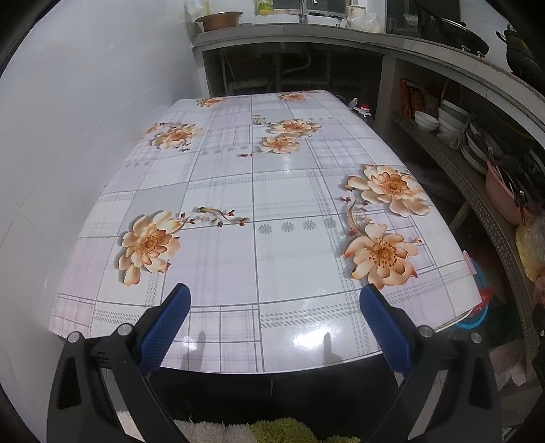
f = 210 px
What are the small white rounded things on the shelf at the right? Bowls
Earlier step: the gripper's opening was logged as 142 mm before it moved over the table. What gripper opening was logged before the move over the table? 142 mm
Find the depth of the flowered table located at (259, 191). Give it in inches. 10.8
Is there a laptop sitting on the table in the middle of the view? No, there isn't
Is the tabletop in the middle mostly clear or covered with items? Mostly clear
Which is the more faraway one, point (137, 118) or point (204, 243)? point (137, 118)
